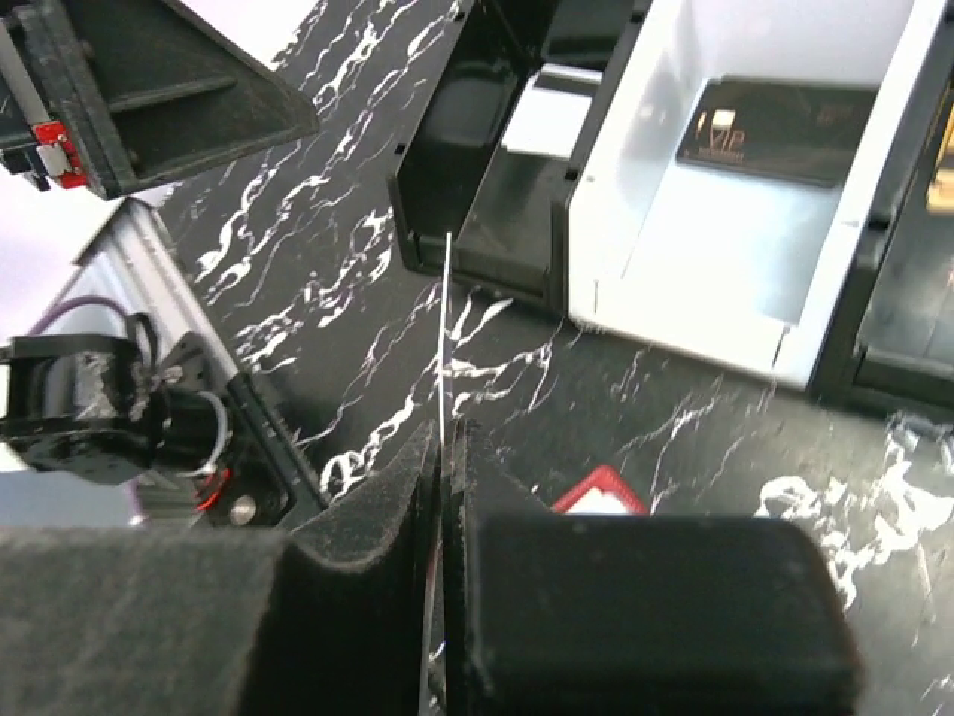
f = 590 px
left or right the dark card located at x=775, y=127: Right
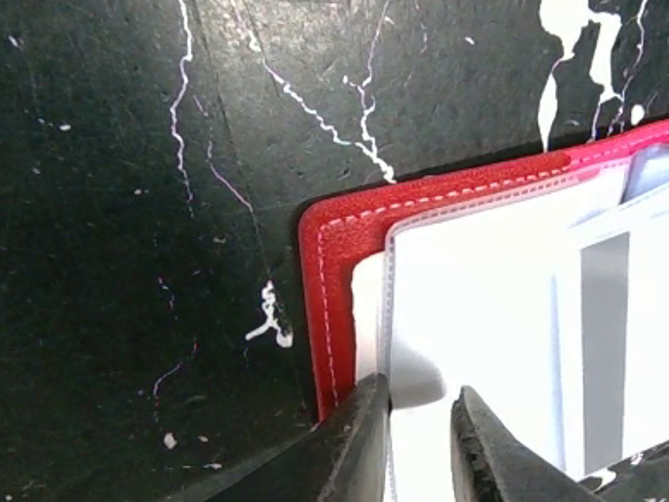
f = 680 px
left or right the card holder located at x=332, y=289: Left
